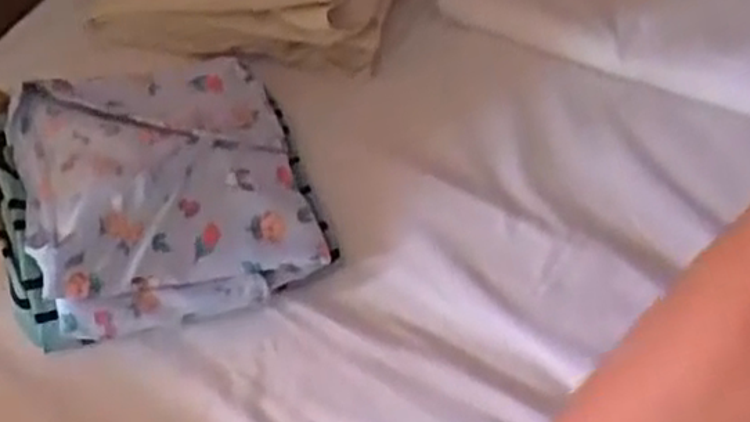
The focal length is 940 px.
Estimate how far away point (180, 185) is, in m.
0.645
